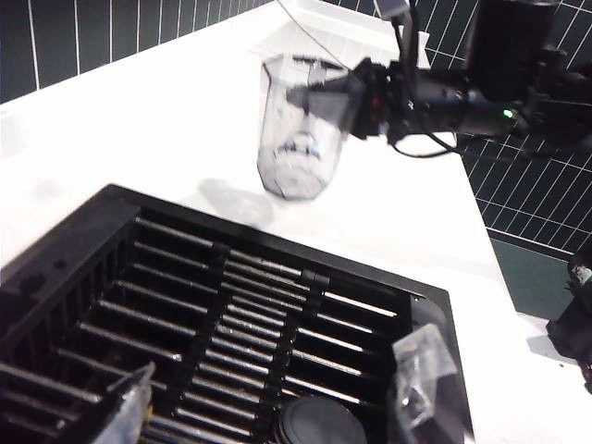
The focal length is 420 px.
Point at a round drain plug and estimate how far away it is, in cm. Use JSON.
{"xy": [311, 421], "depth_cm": 35.7}
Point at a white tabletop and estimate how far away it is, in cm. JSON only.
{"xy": [166, 119], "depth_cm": 64.5}
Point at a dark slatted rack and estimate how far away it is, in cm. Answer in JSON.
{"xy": [230, 314], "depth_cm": 44.9}
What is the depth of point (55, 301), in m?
0.338
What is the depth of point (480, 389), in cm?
37.9
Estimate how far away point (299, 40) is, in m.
1.323
